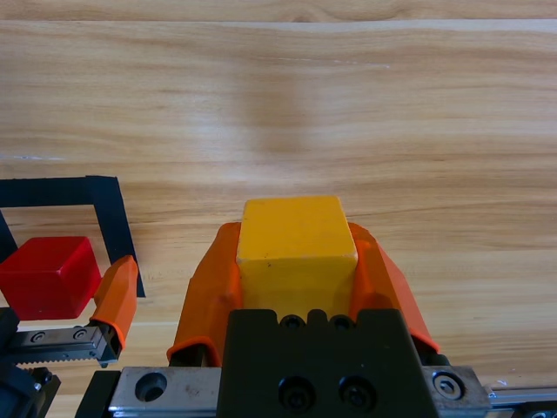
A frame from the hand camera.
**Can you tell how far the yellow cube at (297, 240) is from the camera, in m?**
Somewhere near 0.118 metres.

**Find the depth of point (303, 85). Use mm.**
The camera is 197 millimetres from point (303, 85).

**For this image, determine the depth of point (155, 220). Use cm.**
23.5 centimetres, roughly.

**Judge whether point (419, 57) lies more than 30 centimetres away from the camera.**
no

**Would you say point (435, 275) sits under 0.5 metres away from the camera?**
yes

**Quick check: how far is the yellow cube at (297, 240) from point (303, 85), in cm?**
Approximately 11.5 centimetres.

